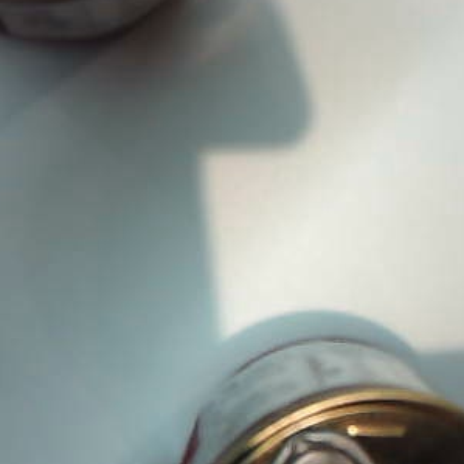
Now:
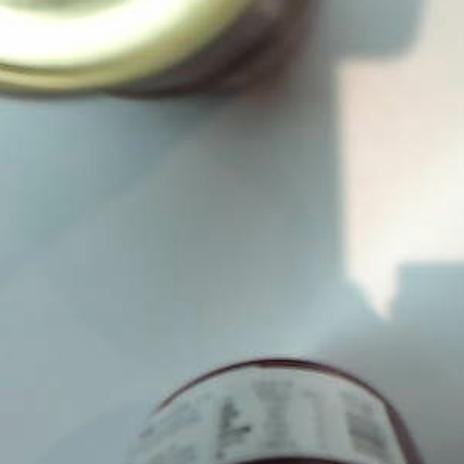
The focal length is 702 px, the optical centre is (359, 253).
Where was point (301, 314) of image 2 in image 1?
[198, 314]
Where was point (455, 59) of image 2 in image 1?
[370, 21]
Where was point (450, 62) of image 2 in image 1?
[365, 24]
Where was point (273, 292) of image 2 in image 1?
[164, 288]
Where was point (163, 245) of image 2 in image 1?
[24, 232]
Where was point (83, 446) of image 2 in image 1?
out of view
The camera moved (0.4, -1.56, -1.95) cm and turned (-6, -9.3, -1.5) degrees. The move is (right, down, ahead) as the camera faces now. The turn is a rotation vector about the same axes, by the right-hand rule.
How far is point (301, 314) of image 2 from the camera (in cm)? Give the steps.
Match in image 1: (198, 314)
Lens distortion: small
Without the rotation = (198, 314) rotated by (6, 9.3, 1.5) degrees = (314, 237)
Parallax in y = 237 - 314 = -77 px
Pixels from centre = 237 - 253 = -16 px
Depth = (focal length * move down - pixels from centre * move ahead) / parallax = (702 * (-1.56) - (-16) * (-1.95)) / (-77) = (-1095.12 - 31.2) / (-77) = -1126.32 / (-77) = 14.6 cm
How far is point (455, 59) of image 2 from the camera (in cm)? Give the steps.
Match in image 1: (370, 21)
Lens distortion: small
Without the rotation = (370, 21) rotated by (6, 9.3, 1.5) degrees = (496, -67)
Parallax in y = -67 - 59 = -126 px
Pixels from centre = -67 - 253 = -320 px
Depth = (focal length * move down - pixels from centre * move ahead) / parallax = (702 * (-1.56) - (-320) * (-1.95)) / (-126) = (-1095.12 - 624) / (-126) = -1719.12 / (-126) = 13.6 cm
